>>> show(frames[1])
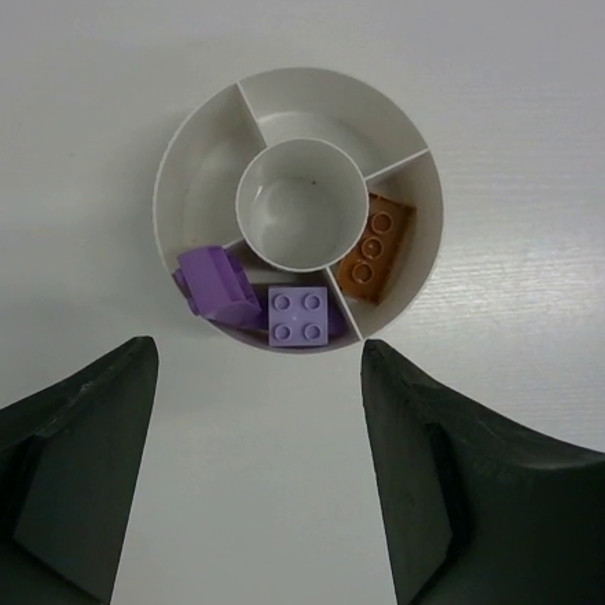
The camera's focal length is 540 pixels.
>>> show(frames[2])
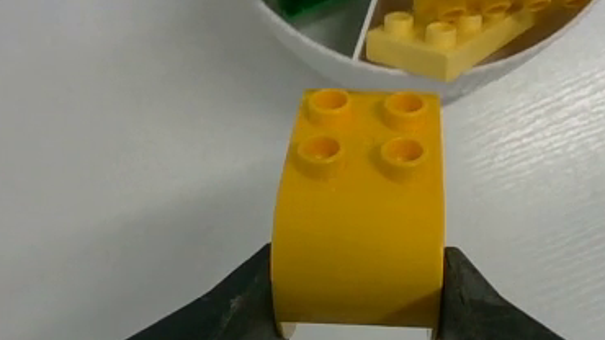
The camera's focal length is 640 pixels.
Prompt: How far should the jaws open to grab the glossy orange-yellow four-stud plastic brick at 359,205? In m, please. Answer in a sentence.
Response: The width of the glossy orange-yellow four-stud plastic brick at 359,205 is 0.032 m.

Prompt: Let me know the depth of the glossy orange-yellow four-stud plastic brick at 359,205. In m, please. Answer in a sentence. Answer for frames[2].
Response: By my estimate, the glossy orange-yellow four-stud plastic brick at 359,205 is 0.120 m from the camera.

